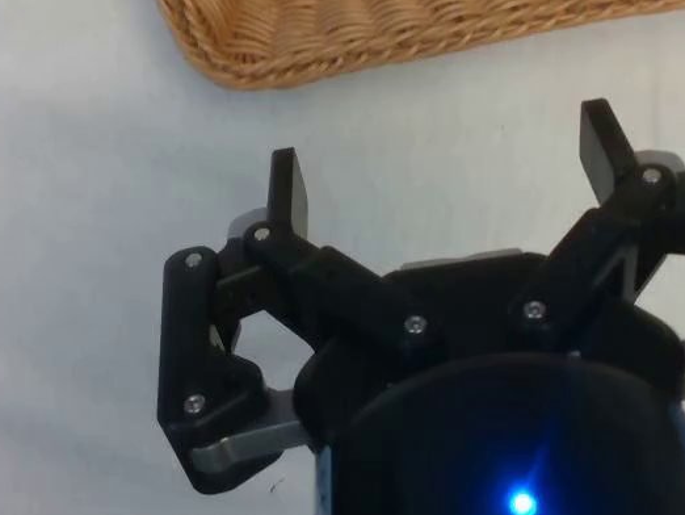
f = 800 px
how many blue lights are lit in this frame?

just one

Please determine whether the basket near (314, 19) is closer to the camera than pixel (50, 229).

yes

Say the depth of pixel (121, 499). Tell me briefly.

The camera is separated from pixel (121, 499) by 59.8 cm.

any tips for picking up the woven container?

Grip it gently by the rim so the weave doesn't get crushed.

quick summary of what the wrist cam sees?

An open black gripper with a glowing blue light over a whitish surface, with part of a tan wicker basket at the top edge.

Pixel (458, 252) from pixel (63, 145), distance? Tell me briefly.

distance from pixel (458, 252) to pixel (63, 145) is roughly 23.9 cm

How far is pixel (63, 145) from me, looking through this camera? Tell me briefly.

The distance from the camera to pixel (63, 145) is 45.5 cm.

